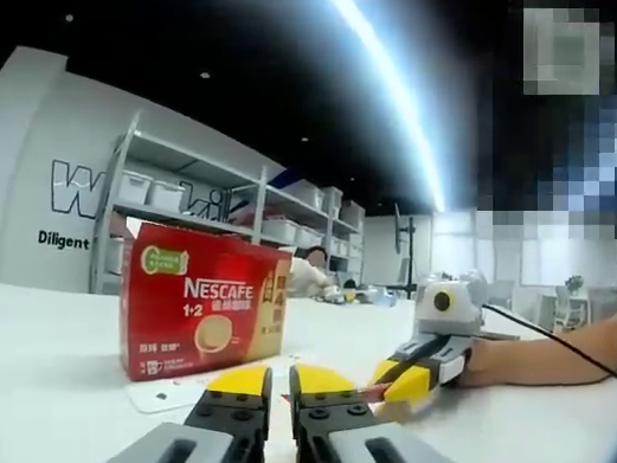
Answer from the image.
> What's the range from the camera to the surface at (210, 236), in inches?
10.5
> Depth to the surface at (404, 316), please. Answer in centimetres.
87.0
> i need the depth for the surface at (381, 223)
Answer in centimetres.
477.8
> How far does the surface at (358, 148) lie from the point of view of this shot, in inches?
126.2
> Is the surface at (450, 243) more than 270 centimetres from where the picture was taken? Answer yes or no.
yes
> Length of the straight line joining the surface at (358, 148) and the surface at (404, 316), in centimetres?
275.8
